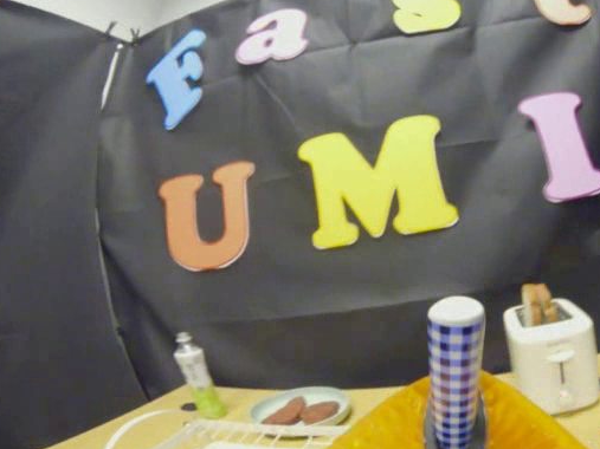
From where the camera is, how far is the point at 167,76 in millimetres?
1120

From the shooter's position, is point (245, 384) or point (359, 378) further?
point (245, 384)

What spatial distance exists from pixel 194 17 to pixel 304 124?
0.720m

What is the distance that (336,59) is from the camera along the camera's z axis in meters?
0.946

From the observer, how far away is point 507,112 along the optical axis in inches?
30.70

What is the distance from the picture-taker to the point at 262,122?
988 millimetres

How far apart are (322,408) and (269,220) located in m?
0.518

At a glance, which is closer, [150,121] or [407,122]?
[407,122]

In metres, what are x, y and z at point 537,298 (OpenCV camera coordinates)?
(0.359, 0.137, 0.497)

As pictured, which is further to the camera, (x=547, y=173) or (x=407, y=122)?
(x=407, y=122)

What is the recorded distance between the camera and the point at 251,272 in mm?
962

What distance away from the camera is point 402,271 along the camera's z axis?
0.834 meters

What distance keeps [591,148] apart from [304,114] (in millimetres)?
722

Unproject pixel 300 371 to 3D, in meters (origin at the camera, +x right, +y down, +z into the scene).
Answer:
(-0.028, 0.414, 0.900)

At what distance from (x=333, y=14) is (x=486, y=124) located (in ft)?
1.965

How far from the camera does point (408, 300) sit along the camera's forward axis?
81.8cm

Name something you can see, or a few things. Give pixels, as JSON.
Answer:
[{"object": "orange plate", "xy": [387, 448]}, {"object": "checked-handled spoon", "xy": [455, 371]}]

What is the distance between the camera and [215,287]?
991 millimetres
